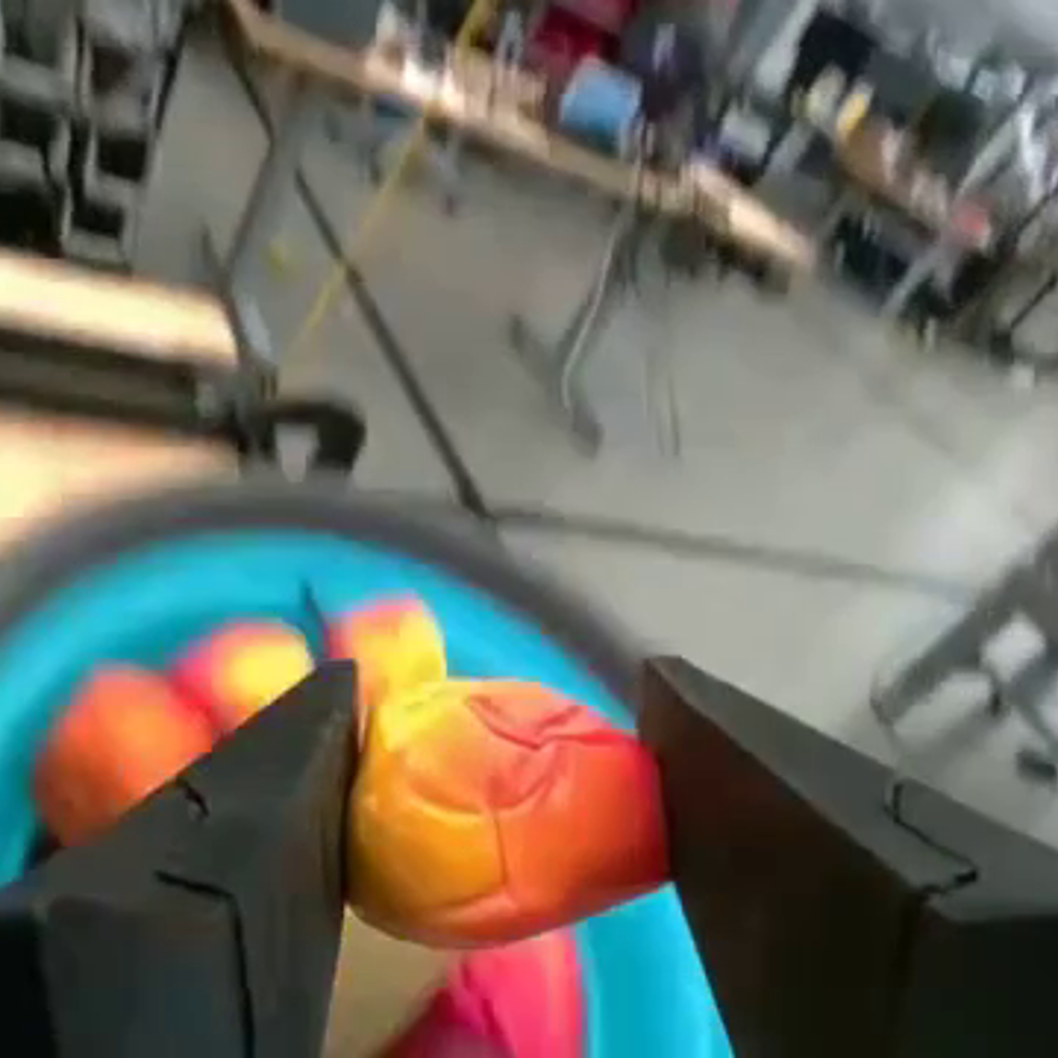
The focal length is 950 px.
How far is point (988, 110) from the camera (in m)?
5.160
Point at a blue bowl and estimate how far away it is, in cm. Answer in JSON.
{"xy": [195, 583], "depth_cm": 23.5}
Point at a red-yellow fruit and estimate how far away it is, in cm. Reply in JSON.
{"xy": [127, 736], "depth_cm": 18.4}
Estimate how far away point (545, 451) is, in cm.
291.1
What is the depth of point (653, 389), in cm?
369.7
